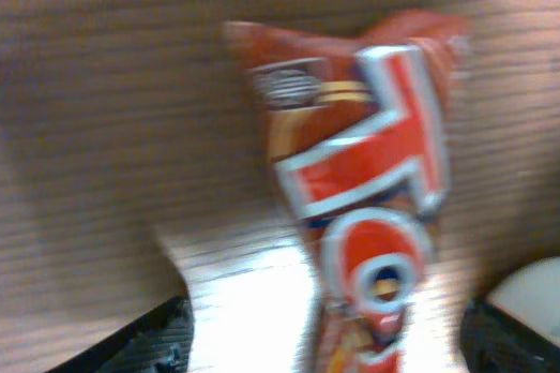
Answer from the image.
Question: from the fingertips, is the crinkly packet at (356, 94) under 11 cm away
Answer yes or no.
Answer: yes

